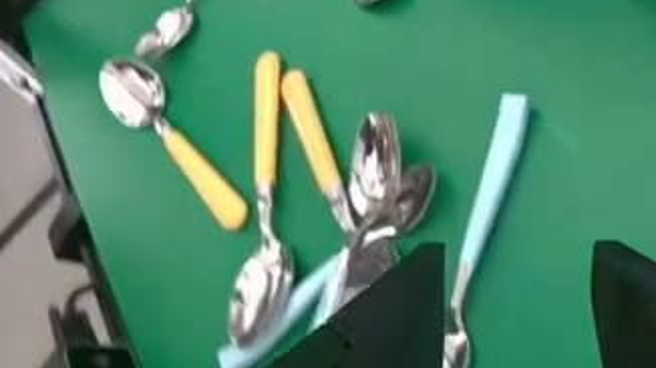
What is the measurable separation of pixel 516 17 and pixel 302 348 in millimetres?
304

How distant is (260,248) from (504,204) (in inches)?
5.83

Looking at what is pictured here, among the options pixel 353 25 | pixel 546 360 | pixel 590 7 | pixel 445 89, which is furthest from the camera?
pixel 353 25

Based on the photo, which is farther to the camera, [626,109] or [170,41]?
[170,41]

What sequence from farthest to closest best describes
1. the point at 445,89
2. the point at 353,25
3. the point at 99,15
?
the point at 99,15 → the point at 353,25 → the point at 445,89

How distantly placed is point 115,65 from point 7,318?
69.95 inches

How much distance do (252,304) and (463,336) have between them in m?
0.119

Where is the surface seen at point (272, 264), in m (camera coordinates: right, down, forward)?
(-0.028, 0.043, 0.368)

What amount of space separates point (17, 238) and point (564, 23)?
84.63 inches

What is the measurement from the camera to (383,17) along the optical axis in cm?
39.6

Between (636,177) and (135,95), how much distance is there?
35.5 cm

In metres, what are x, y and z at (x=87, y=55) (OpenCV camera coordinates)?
(-0.197, -0.109, 0.589)

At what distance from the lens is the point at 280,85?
16.79 inches

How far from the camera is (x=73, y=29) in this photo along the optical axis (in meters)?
0.618

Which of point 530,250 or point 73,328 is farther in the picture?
point 73,328

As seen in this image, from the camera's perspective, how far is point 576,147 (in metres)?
0.292

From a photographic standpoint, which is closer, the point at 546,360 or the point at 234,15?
the point at 546,360

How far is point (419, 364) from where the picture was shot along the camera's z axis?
0.251 feet

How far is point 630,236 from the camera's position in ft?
0.868

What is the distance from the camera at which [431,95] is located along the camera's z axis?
0.355 metres

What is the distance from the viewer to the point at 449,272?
0.314 meters

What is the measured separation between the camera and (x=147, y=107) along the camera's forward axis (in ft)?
1.596

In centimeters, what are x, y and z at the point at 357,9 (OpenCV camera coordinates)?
(1.9, -11.1, 41.2)
